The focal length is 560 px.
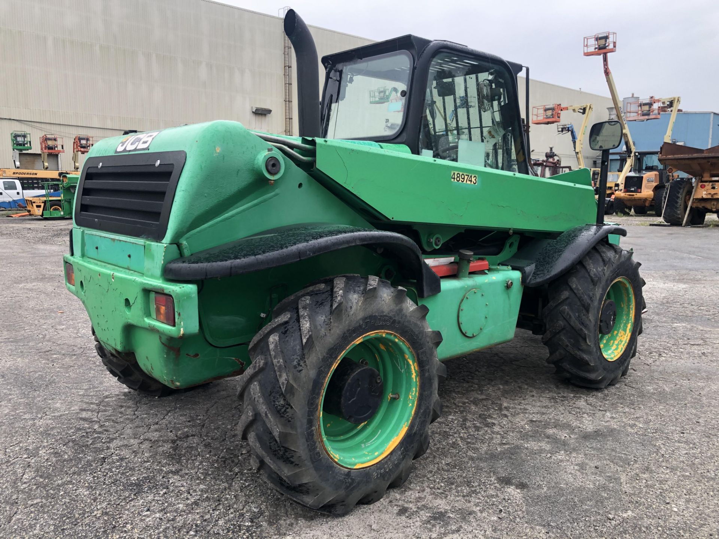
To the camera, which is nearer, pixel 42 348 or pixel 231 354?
pixel 231 354

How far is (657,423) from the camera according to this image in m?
3.47

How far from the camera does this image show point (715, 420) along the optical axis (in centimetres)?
350

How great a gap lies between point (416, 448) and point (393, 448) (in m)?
0.16

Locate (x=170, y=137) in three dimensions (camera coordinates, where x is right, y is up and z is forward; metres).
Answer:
(-0.88, 0.61, 2.61)

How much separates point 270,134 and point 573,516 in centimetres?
225

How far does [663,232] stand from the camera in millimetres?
16172

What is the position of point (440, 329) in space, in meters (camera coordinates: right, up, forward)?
(0.48, -0.35, 3.29)

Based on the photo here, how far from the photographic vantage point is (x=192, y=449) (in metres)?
3.10

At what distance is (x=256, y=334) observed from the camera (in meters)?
2.54

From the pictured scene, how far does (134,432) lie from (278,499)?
1195 millimetres

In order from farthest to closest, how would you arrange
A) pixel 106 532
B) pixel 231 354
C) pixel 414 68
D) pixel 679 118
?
pixel 679 118
pixel 414 68
pixel 231 354
pixel 106 532

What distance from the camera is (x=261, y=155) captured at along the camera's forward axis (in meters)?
2.49

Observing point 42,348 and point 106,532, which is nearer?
point 106,532

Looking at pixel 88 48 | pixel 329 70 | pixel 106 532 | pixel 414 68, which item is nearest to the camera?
pixel 106 532

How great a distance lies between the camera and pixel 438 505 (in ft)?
8.39

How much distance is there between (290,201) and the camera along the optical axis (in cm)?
269

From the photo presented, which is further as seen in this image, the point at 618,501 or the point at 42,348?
the point at 42,348

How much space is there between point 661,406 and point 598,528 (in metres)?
1.70

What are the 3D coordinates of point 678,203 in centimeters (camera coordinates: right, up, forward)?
(997, 208, 1753)

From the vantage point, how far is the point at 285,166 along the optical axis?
264cm

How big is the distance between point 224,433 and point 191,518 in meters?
0.87

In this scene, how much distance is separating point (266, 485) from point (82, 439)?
4.10 ft
